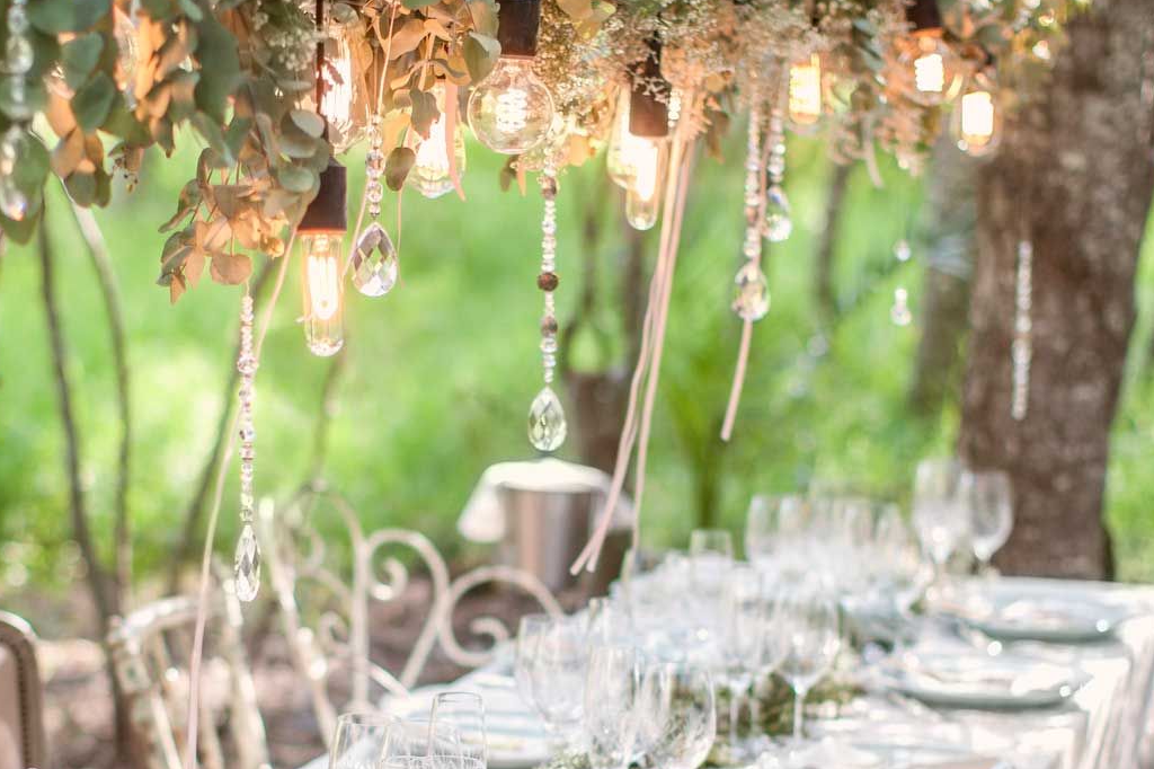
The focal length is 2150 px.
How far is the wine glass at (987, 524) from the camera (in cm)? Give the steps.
Edge pixels: (985, 470), (987, 564)
True size ~ 20.0 cm
Apparent size = sqrt((987 - 985)**2 + (564 - 470)**2) = 94 px
Depth = focal length * true size / apparent size = 2150 * 20.0 / 94 = 457.4 cm
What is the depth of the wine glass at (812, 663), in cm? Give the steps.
Edge pixels: (816, 589), (800, 740)
True size ~ 25.1 cm
Apparent size = sqrt((816 - 800)**2 + (740 - 589)**2) = 152 px
Depth = focal length * true size / apparent size = 2150 * 25.1 / 152 = 355.0 cm
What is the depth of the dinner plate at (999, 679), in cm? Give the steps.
Edge pixels: (890, 674), (1082, 684)
True size ~ 36.0 cm
Apparent size = sqrt((1082 - 890)**2 + (684 - 674)**2) = 192 px
Depth = focal length * true size / apparent size = 2150 * 36.0 / 192 = 403.1 cm
